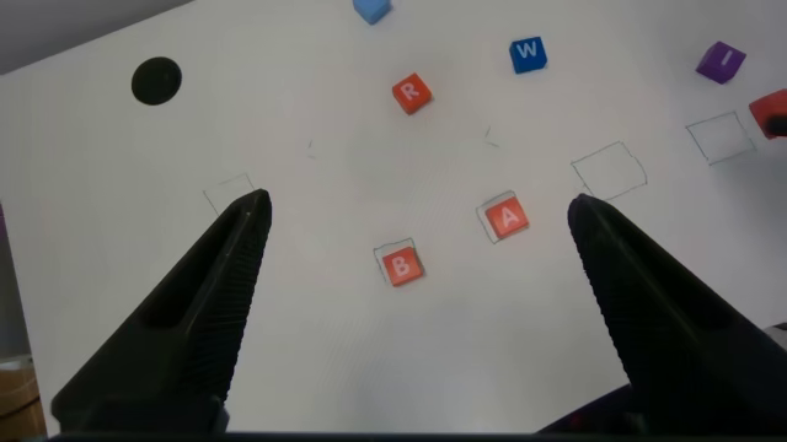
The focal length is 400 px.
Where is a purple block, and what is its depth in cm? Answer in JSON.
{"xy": [721, 60], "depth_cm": 39.3}
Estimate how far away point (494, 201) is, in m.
0.396
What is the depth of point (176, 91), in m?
0.440
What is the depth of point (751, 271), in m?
0.371
